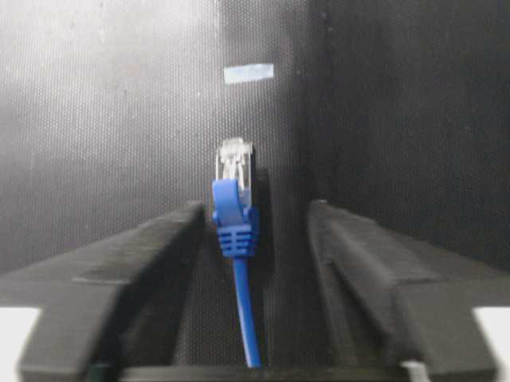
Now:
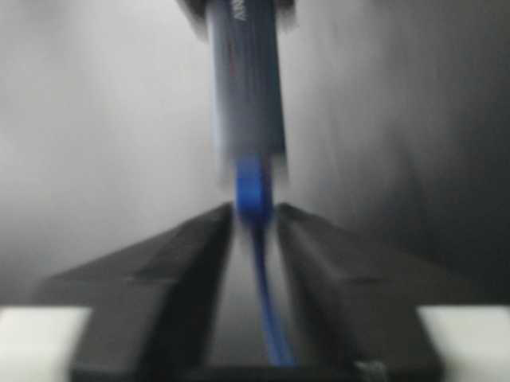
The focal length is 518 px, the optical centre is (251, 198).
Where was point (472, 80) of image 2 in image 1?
out of view
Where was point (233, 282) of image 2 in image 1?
[164, 157]
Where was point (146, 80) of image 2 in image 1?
out of view
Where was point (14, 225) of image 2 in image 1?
out of view
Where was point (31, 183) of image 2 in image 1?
out of view
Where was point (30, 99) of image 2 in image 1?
out of view
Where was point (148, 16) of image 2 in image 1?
out of view
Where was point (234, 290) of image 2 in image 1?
[165, 167]
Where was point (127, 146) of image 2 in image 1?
out of view
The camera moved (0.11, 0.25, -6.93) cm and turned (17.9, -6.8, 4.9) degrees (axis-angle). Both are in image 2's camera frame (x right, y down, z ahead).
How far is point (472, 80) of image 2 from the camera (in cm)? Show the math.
Match in image 1: out of view, so can't triangulate
Depth by eye ≈ 25.0 cm
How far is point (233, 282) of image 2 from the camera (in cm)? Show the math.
Match in image 1: (164, 157)
Lens distortion: small
Without the rotation = (164, 157) rotated by (-17.9, 6.8, -4.9) degrees = (229, 326)
Shift in y = 326 − 282 = 44 px
Pixels from centre = 326 − 198 = 128 px
Depth = (focal length × move down − pixels from centre × move ahead) / shift = (518 × 0.25 − 128 × (-6.93)) / 44 = (129.5 − (-887.04)) / 44 = 1016.54 / 44 = 23.1 cm
